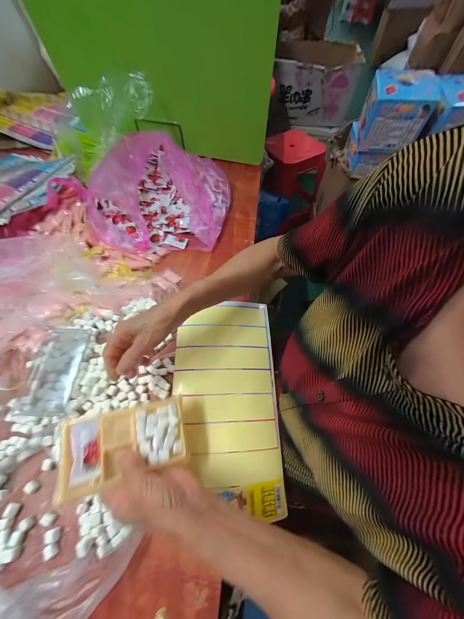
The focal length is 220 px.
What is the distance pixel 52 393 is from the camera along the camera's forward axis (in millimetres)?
360

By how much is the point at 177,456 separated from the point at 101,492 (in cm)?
8.3

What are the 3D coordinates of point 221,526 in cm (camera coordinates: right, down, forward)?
(-1.0, 21.5, 21.9)

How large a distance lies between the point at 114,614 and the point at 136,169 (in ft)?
2.581

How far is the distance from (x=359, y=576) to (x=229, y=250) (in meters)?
0.514

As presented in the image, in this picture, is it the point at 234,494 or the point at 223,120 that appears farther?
the point at 223,120

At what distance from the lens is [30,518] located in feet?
0.939

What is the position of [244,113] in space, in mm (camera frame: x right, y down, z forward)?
(32, -528, 595)

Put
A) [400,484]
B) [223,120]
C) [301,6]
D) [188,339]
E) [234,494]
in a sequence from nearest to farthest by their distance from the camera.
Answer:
[400,484] → [234,494] → [188,339] → [223,120] → [301,6]

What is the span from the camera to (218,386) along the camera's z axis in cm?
38.2

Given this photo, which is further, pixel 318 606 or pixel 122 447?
pixel 122 447

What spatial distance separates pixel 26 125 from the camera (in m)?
0.755

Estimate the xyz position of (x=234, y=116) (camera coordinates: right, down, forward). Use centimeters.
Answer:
(0.7, -52.4, 59.9)

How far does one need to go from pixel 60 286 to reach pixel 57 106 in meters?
0.859

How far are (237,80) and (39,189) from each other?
0.511m

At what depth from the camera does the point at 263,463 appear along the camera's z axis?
1.075ft

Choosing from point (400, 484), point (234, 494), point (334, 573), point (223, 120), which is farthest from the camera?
point (223, 120)

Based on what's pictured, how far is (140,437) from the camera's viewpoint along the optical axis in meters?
0.269

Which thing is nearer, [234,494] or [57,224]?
[234,494]

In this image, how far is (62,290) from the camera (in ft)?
1.450

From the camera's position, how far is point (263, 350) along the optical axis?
0.408 metres

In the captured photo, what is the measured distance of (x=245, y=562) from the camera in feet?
0.667

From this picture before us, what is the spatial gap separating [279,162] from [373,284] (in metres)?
1.062
